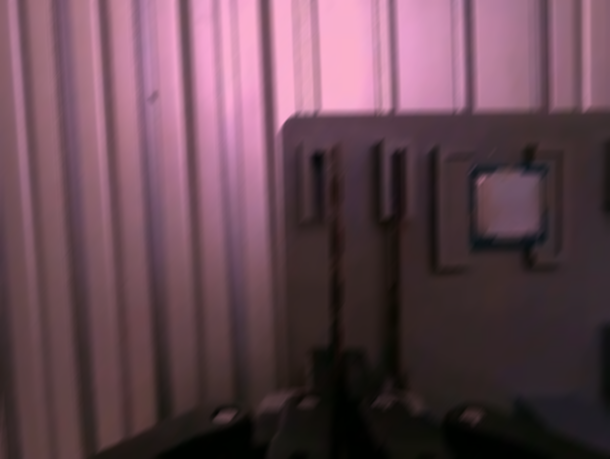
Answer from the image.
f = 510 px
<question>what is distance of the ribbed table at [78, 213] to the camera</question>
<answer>9.9 inches</answer>
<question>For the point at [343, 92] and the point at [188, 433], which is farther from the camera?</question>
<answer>the point at [343, 92]</answer>
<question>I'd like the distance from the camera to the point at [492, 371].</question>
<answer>10.3 inches</answer>
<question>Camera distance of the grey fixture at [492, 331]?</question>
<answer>10.2 inches</answer>
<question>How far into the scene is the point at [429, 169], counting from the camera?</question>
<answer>9.8 inches</answer>
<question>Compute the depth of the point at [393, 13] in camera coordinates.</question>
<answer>9.7 inches</answer>
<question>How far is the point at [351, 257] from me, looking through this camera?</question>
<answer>9.9 inches</answer>
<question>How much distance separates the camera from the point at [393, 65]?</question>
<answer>9.8 inches</answer>
